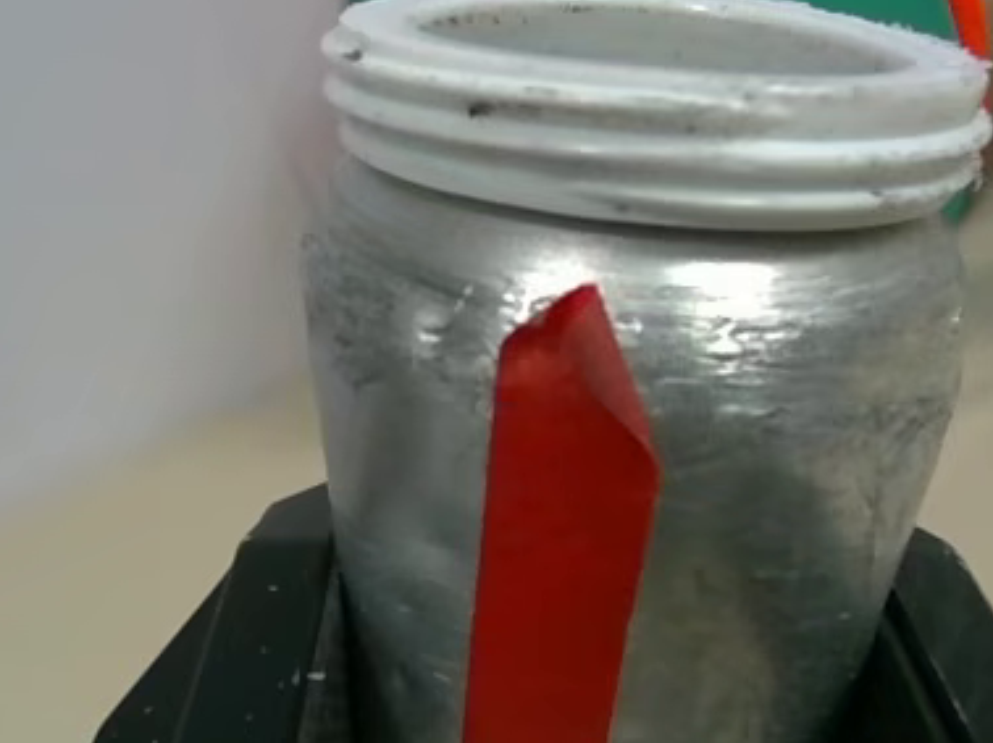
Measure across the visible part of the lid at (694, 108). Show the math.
Actual span ≈ 4.1 cm
Edges: (329, 75), (988, 135)
Span in the image = √((988 - 329)² + (135 - 75)²) = 662 px
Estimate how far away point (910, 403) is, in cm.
6.3
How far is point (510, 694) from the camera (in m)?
0.063
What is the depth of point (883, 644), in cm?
7.0
